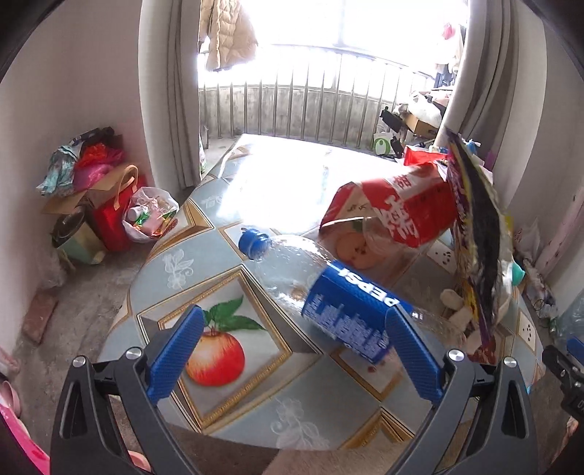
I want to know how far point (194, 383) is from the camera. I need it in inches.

6.3 in

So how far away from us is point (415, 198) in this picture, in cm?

21.1 cm

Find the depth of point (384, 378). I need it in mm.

177 mm

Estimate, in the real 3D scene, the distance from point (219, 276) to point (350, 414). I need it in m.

0.203 m

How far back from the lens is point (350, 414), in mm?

151 mm

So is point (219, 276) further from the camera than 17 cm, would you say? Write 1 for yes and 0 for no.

1

